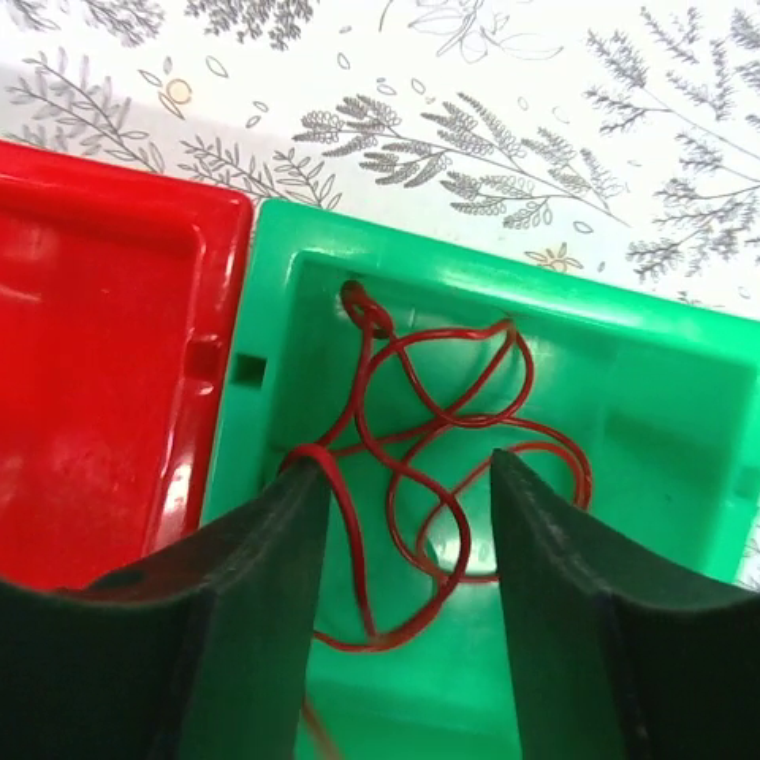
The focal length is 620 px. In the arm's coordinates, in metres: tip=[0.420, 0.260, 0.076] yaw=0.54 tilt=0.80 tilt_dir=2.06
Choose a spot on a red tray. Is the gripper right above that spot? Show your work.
Red tray: at (75, 284)
Where the gripper would land: (402, 432)
Offset right in the image ~ -0.104 m
Offset up in the image ~ 0.048 m
Image right, in the arm's axes = (cos(yaw), sin(yaw)) = (cos(0.54), sin(0.54)) = (0.858, 0.514)
Image up, in the arm's axes = (-sin(yaw), cos(yaw)) = (-0.514, 0.858)
Move = offset right * image right + offset up * image up = -0.104 * (0.858, 0.514) + 0.048 * (-0.514, 0.858) = (-0.114, -0.012) m
New position = tip + move = (0.420, 0.260) + (-0.114, -0.012) = (0.306, 0.248) m
Length of the move = sqrt((-0.114)**2 + (-0.012)**2) = 0.115 m
Lined up (within 0.02 m)? 0.115 >= 0.02, so no
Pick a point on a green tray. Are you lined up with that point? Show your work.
Green tray: at (670, 391)
Where the gripper would land: (402, 432)
Offset right in the image ~ 0.072 m
Offset up in the image ~ 0.016 m
Image right, in the arm's axes = (cos(yaw), sin(yaw)) = (cos(0.54), sin(0.54)) = (0.858, 0.514)
Image up, in the arm's axes = (-sin(yaw), cos(yaw)) = (-0.514, 0.858)
Move = offset right * image right + offset up * image up = 0.072 * (0.858, 0.514) + 0.016 * (-0.514, 0.858) = (0.054, 0.051) m
New position = tip + move = (0.420, 0.260) + (0.054, 0.051) = (0.474, 0.311) m
Length of the move = sqrt(0.054**2 + 0.051**2) = 0.074 m
Lined up (within 0.02 m)? 0.074 >= 0.02, so no
